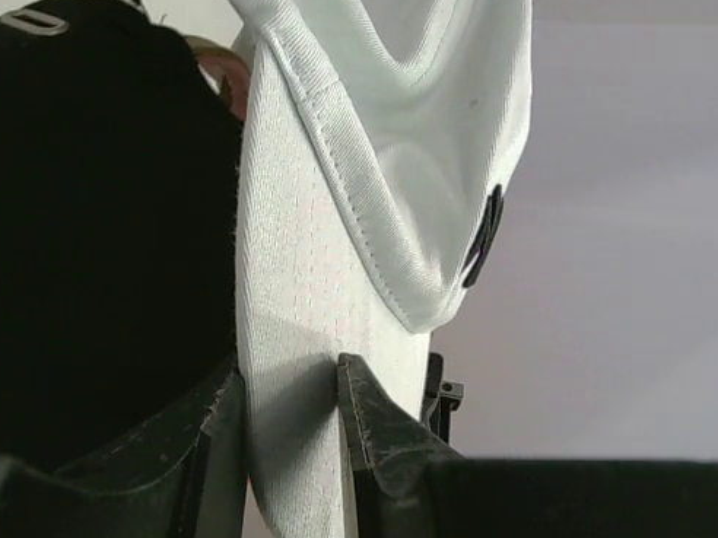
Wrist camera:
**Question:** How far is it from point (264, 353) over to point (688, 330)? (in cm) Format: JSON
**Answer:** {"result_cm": 71.0}

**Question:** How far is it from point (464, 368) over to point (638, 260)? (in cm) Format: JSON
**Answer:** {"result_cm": 25.0}

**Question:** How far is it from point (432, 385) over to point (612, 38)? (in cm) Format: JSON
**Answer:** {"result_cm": 64.0}

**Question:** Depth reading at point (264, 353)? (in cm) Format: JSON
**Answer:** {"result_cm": 12.4}

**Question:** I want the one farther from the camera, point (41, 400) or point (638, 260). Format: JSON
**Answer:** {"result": "point (638, 260)"}

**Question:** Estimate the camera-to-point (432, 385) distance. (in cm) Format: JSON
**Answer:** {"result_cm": 31.6}

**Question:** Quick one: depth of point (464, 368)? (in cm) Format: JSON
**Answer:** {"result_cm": 75.9}

